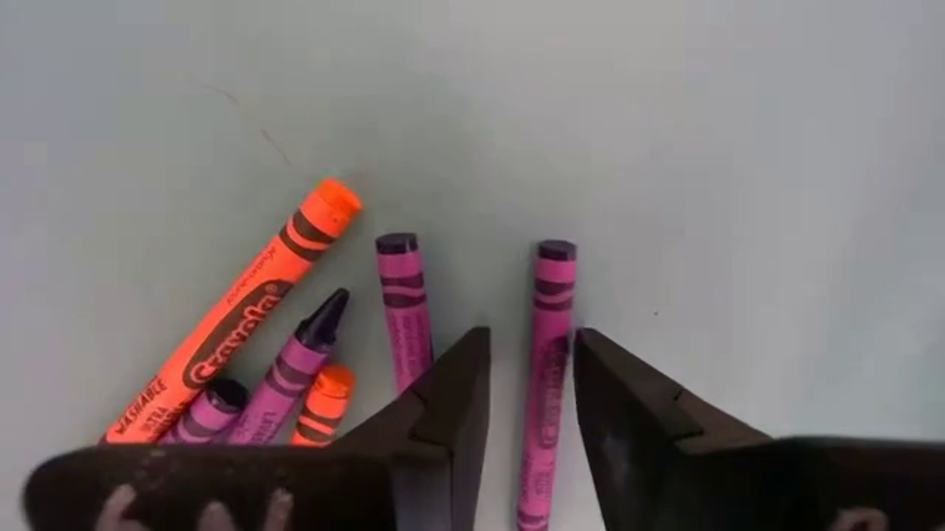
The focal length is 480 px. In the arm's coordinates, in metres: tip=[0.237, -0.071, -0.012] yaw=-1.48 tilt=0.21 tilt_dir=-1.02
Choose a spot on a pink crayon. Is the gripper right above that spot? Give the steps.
Pink crayon: pixel (547, 375)
Spot straight below the gripper: (523, 349)
Gap right in the image ~ 0.005 m
Gap up in the image ~ -0.005 m
Image right, in the arm's axes = (cos(yaw), sin(yaw)) = (cos(-1.48), sin(-1.48)) = (0.091, -0.996)
Image up, in the arm's axes = (-sin(yaw), cos(yaw)) = (0.996, 0.091)
Move = gap right * image right + gap up * image up = 0.005 * (0.091, -0.996) + (-0.005) * (0.996, 0.091) = (-0.005, -0.005) m
Target = tip + move = (0.237, -0.071) + (-0.005, -0.005) = (0.232, -0.076) m
Length of the move = sqrt((-0.005)**2 + (-0.005)**2) = 0.007 m
Lined up (within 0.02 m)? 0.007 < 0.02, so yes
